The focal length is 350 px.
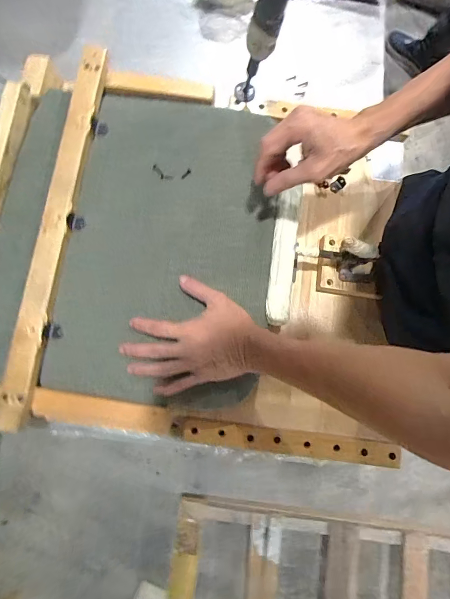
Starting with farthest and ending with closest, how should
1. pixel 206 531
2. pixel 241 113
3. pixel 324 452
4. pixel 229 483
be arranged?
1. pixel 229 483
2. pixel 206 531
3. pixel 241 113
4. pixel 324 452

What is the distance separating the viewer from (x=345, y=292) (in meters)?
0.520

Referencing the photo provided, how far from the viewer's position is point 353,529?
1.069m

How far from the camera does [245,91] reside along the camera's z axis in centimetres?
56.4

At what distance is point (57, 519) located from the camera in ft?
3.724

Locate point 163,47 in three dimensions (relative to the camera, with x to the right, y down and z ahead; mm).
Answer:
(-109, -447, 614)

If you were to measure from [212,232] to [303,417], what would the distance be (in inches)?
11.51

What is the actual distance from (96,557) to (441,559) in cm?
113.6

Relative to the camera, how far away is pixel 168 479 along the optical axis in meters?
1.163

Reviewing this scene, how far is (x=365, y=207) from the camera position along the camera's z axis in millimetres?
555

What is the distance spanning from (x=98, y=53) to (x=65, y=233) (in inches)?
10.86

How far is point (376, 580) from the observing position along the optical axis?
1.114 m

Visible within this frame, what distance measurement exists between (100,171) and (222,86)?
1.020 feet

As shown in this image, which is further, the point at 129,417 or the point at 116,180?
the point at 116,180

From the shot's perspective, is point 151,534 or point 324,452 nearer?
point 324,452

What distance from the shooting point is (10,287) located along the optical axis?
46.4 cm

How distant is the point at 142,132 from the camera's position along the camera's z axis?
50.4 cm

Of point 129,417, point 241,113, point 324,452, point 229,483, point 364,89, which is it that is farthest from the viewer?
point 229,483

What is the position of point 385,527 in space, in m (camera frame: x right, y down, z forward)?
(0.509, 0.722, 1.095)

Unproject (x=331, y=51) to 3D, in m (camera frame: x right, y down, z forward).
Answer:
(0.195, -0.455, 0.635)

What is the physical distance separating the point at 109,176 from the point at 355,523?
3.953 feet

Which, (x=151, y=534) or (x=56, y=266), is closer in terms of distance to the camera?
(x=56, y=266)

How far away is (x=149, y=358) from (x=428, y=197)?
15.11 inches
